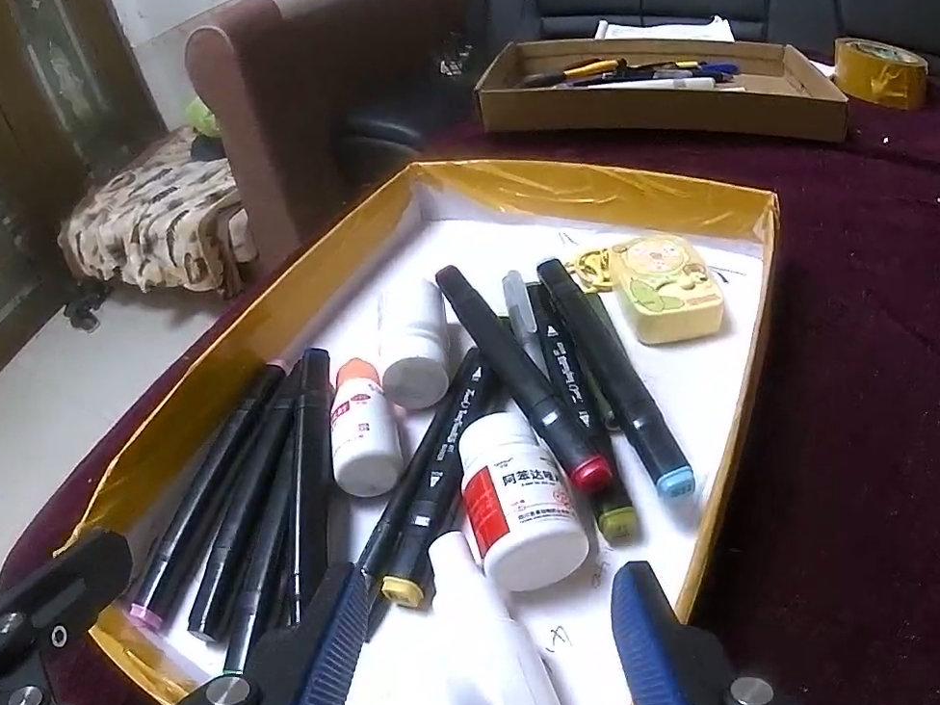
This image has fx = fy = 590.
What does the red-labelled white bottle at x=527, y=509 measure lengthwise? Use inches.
Approximately 2.4 in.
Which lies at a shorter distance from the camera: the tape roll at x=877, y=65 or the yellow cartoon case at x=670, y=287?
The yellow cartoon case.
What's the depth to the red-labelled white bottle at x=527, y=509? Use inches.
Approximately 7.0 in.
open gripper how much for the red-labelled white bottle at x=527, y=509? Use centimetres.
Approximately 3.4 cm.
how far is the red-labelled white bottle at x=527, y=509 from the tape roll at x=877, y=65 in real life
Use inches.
Approximately 22.7 in.
